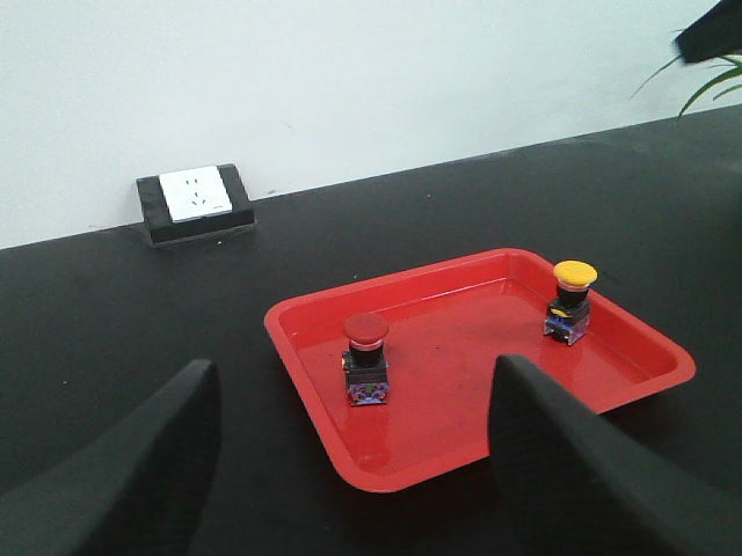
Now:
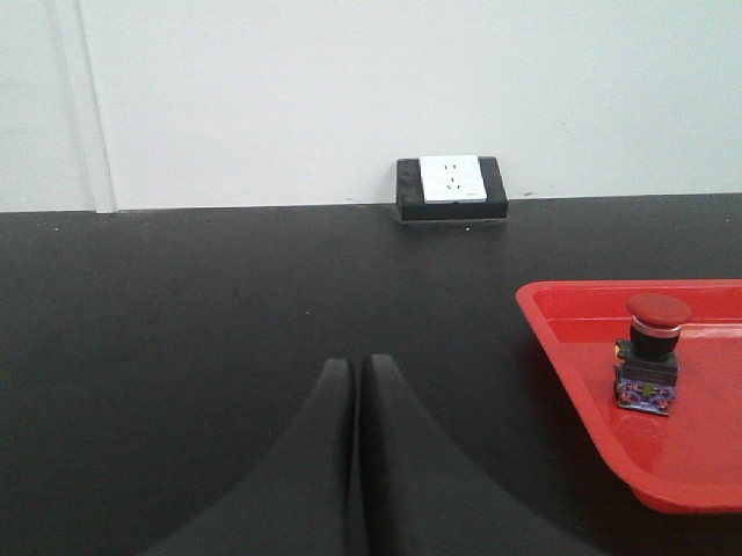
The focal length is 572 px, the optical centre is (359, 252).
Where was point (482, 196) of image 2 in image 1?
[228, 207]
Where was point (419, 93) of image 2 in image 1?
[144, 112]
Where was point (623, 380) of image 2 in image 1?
[350, 386]
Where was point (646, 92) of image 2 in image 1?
[353, 90]
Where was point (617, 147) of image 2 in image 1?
[339, 140]
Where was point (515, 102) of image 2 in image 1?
[242, 111]
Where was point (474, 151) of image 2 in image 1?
[213, 161]
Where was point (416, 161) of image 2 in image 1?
[156, 180]
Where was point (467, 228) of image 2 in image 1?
[219, 242]
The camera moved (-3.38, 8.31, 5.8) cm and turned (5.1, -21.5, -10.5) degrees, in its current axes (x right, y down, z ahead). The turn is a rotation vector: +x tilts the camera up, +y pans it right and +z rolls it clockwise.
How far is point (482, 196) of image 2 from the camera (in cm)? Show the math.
Match in image 1: (228, 207)
Lens distortion: small
Corrected for the turn = (228, 207) rotated by (-5.1, 21.5, 10.5) degrees = (450, 255)
Disparity in y = 255 - 196 = 59 px
Pixels from centre = 255 - 252 = 3 px
Depth = (focal length * move down - pixels from centre * move ahead) / disparity = (572 * 8.31 - 3 * 5.8) / 59 = (4753.32 - 17.4) / 59 = 4735.92 / 59 = 80.3 cm
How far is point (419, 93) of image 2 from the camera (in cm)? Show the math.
Match in image 1: (144, 112)
Lens distortion: small
Corrected for the turn = (144, 112) rotated by (-5.1, 21.5, 10.5) degrees = (391, 157)
Disparity in y = 157 - 93 = 64 px
Pixels from centre = 157 - 252 = -95 px
Depth = (focal length * move down - pixels from centre * move ahead) / disparity = (572 * 8.31 - (-95) * 5.8) / 64 = (4753.32 - (-551)) / 64 = 5304.32 / 64 = 82.9 cm
